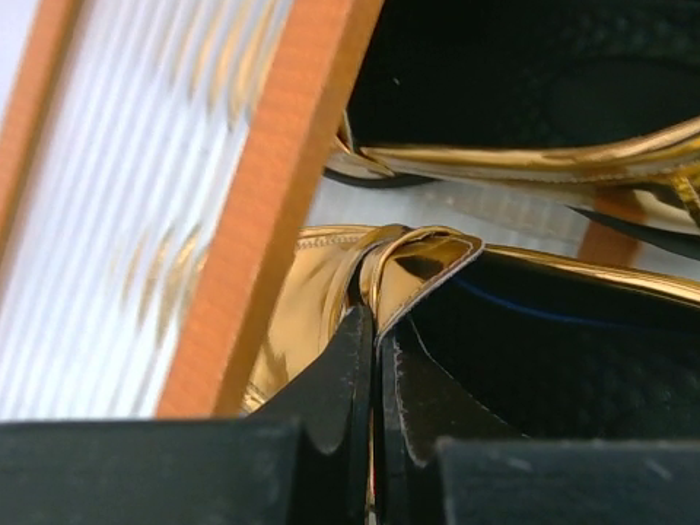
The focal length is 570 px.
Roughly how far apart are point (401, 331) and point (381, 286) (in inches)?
0.77

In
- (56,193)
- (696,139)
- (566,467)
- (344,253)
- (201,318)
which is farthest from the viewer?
(56,193)

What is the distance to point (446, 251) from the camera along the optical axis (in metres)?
0.147

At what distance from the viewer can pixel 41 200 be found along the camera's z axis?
21.3cm

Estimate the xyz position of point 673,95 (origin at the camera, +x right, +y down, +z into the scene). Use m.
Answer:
(0.095, -0.049, 0.160)

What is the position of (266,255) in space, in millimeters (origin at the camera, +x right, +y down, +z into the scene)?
(-17, -1, 118)

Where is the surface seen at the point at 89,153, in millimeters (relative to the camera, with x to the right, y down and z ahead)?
(-87, -36, 192)

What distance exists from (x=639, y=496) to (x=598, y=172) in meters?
0.109

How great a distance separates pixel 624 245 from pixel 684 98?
7.2 cm

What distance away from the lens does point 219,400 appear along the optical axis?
121 millimetres

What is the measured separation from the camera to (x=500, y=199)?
25.6 cm

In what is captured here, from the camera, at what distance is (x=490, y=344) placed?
16.9 centimetres

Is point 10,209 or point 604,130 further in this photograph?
point 10,209

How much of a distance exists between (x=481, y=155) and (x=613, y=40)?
6.4 cm

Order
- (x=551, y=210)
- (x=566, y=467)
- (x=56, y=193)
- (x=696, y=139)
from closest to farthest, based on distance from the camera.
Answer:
(x=566, y=467) → (x=696, y=139) → (x=56, y=193) → (x=551, y=210)

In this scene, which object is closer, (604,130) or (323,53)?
(323,53)

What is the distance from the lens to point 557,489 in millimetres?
31

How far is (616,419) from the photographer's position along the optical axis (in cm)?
14.8

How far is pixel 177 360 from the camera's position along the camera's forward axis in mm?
131

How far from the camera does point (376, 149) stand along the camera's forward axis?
0.184 m

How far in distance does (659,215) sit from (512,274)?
41mm

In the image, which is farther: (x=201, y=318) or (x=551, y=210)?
(x=551, y=210)
